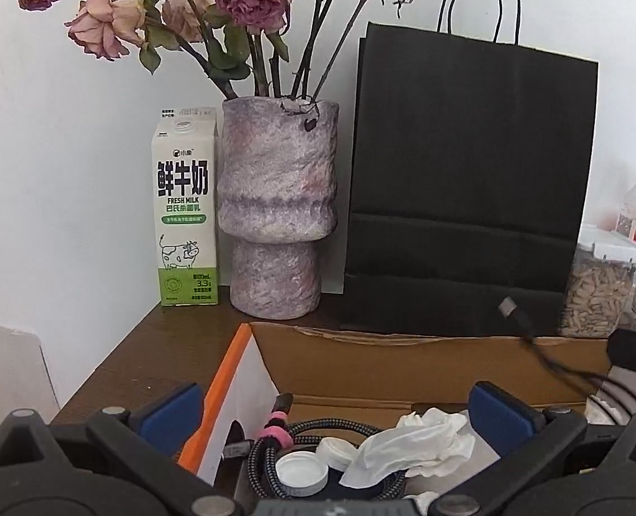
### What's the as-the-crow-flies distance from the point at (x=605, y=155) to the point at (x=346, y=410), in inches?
About 19.0 inches apart.

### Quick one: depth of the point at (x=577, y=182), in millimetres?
That's 371 millimetres.

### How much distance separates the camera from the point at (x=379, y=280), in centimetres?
Its depth is about 43.5 centimetres.

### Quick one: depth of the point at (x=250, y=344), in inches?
It's roughly 11.6 inches from the lens.

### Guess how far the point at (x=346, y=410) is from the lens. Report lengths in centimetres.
It's 31.5 centimetres away.

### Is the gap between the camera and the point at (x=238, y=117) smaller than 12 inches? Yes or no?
no

